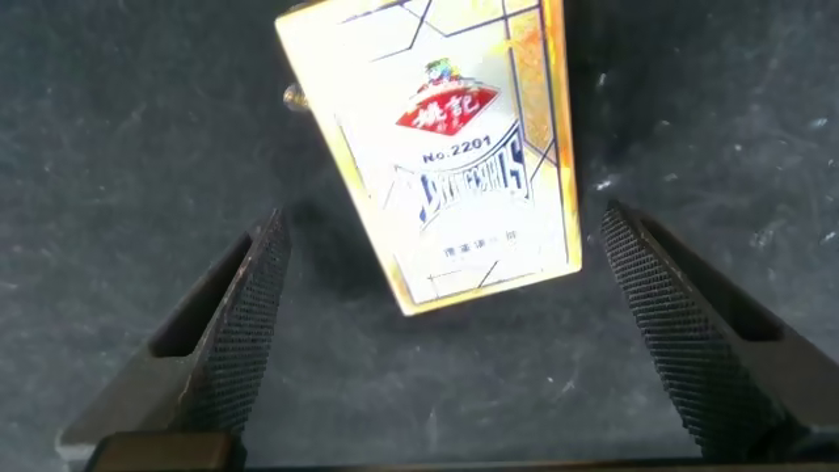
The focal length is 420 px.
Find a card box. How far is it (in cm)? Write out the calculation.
Location: (439, 144)
Edges: (336, 160), (571, 141)
Size in the image = √((571 - 336)² + (160 - 141)²) = 236 px
Real size ≈ 6.2 cm
Depth = focal length × real size / size in the image = 420 × 6.2 / 236 = 11.0 cm
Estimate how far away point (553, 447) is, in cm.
22.9
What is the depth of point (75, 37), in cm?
10.3
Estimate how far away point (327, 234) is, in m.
0.142
